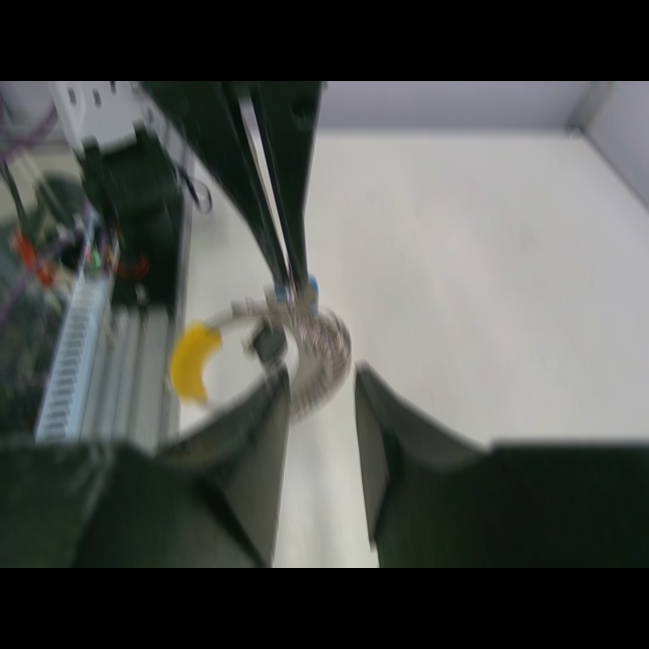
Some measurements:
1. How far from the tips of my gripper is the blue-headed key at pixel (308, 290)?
Close to 0.044 meters.
